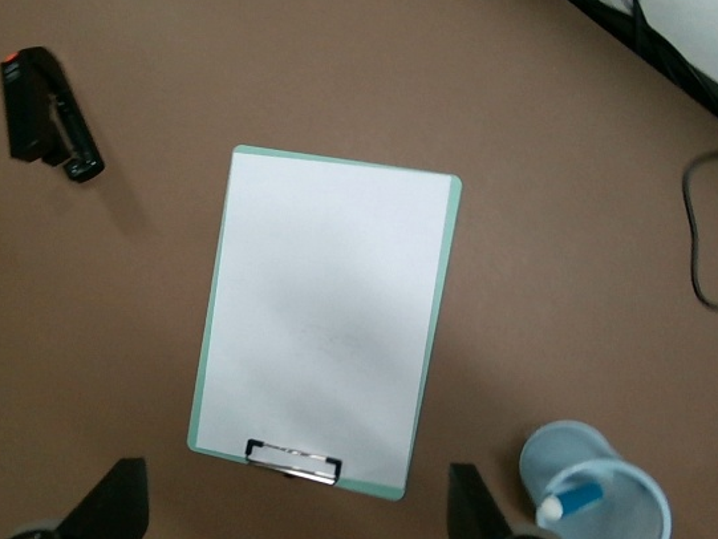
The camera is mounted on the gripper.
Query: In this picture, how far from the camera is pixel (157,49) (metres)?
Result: Around 0.514 metres.
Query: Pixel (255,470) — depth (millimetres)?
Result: 499 millimetres.
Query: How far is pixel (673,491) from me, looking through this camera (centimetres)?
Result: That's 45.2 centimetres.
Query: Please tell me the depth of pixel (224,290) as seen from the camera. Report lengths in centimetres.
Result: Close to 50.3 centimetres.
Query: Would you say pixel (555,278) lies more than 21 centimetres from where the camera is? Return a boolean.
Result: True
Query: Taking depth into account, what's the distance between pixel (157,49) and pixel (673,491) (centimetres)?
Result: About 63.8 centimetres, straight-line.
